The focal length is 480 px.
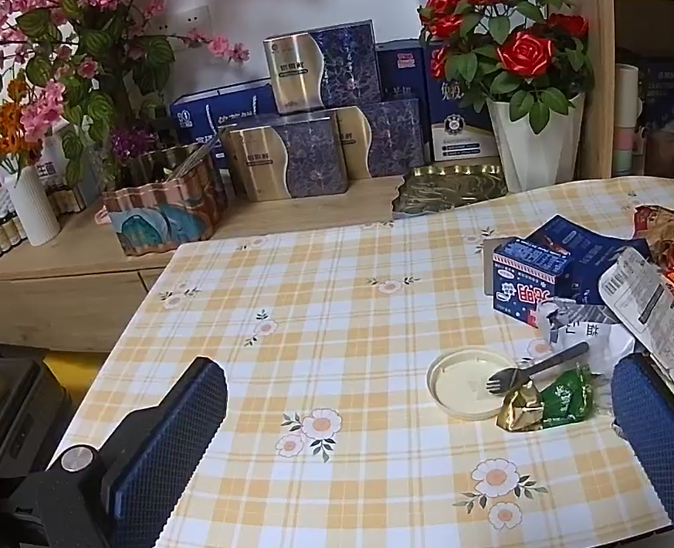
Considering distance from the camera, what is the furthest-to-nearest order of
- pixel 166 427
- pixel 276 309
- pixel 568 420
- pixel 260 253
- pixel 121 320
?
1. pixel 121 320
2. pixel 260 253
3. pixel 276 309
4. pixel 568 420
5. pixel 166 427

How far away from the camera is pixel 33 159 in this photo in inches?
39.33

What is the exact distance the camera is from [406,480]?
15.00 inches

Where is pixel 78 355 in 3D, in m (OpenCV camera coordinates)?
(-0.699, 0.230, 1.132)

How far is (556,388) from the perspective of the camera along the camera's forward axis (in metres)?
0.387

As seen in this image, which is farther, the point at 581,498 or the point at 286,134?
the point at 286,134

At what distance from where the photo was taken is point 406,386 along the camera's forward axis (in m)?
0.472

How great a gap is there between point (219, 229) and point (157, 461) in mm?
886

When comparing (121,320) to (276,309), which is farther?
(121,320)

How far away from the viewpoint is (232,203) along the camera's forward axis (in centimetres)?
103.1

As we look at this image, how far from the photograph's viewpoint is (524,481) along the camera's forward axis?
35.0cm

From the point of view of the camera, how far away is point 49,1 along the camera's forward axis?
73.9 centimetres

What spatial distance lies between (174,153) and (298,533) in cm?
85.7

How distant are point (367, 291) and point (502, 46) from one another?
400mm

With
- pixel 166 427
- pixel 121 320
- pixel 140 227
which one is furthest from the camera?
pixel 121 320

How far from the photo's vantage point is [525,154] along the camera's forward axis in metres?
0.732

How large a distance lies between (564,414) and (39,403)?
3.513 ft

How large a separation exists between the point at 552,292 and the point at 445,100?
609 millimetres

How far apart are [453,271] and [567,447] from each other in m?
0.304

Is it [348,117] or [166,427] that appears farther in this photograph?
[348,117]

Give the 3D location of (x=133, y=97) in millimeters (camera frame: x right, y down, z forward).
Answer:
(-528, -420, 1062)

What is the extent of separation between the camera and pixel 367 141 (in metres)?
0.946

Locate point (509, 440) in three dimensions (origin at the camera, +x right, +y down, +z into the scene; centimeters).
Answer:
(14.9, 15.3, 38.9)
